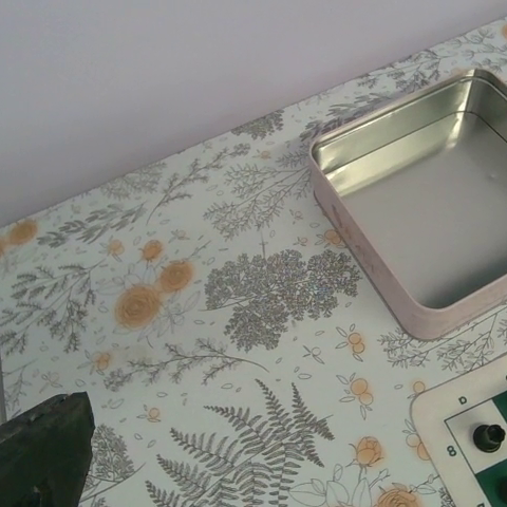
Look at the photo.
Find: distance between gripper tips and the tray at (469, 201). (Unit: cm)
35.2 centimetres.
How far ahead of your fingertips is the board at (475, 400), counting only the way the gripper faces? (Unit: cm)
17.4 centimetres.
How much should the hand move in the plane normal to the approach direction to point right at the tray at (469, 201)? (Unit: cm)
14.8 centimetres right; 5.8 centimetres down.
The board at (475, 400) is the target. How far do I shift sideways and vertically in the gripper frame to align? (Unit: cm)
12.2 centimetres right; 15.7 centimetres down.
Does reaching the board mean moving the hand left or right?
Right.
